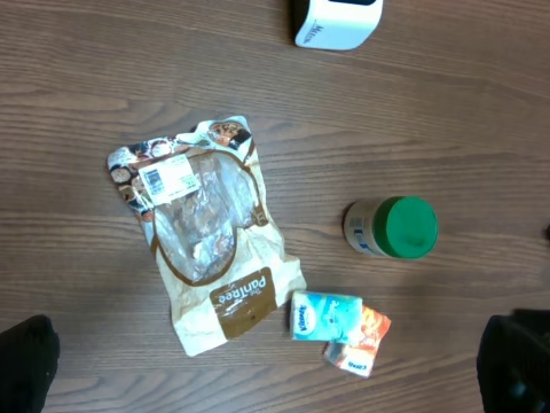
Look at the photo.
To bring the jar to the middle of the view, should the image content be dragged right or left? left
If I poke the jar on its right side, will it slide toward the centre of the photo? yes
